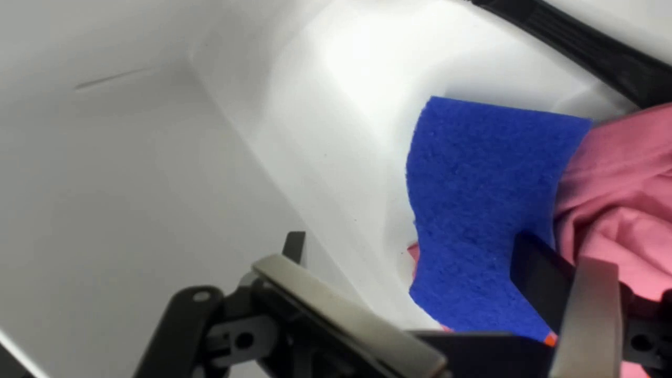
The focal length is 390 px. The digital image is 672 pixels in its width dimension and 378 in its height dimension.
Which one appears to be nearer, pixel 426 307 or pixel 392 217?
pixel 426 307

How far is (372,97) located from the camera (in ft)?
0.676

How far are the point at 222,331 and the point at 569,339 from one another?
8.0 centimetres

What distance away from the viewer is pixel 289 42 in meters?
0.209

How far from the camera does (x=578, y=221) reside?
166 millimetres

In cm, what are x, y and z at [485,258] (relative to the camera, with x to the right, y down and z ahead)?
(6.8, 3.1, 17.8)

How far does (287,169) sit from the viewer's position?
0.253 m

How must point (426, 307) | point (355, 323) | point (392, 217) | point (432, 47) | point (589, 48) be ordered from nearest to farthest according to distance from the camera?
point (355, 323), point (589, 48), point (432, 47), point (426, 307), point (392, 217)

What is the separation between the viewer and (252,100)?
237mm

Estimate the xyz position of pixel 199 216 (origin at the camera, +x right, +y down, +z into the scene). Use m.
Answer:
(-0.077, 0.014, 0.215)

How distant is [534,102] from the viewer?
177mm

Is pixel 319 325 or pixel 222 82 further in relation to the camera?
pixel 222 82

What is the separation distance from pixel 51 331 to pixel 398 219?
17.7 cm

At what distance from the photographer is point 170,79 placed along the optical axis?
23.2 centimetres

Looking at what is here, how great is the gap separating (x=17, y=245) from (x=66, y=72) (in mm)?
82

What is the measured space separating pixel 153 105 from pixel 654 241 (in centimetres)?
24.8

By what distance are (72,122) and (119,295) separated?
0.280 ft

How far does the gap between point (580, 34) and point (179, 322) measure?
0.176 meters

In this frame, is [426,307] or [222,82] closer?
[426,307]

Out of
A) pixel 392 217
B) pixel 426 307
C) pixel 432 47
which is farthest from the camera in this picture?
pixel 392 217

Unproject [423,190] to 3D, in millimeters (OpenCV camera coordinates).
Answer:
(41, 0, 182)

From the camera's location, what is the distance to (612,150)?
153 millimetres

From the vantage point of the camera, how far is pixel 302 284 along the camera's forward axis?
10.2 centimetres
